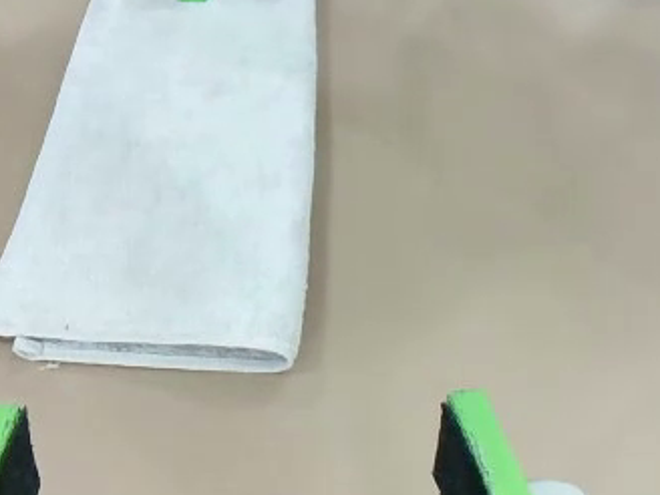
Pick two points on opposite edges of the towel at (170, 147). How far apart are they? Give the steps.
Actual size ≈ 17.2 cm
Opposite edges: (45, 141), (312, 155)
Size in the image = √((312 − 45)² + (155 − 141)²) = 267 px
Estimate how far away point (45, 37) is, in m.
0.53
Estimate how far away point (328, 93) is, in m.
0.48
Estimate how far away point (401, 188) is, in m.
0.43
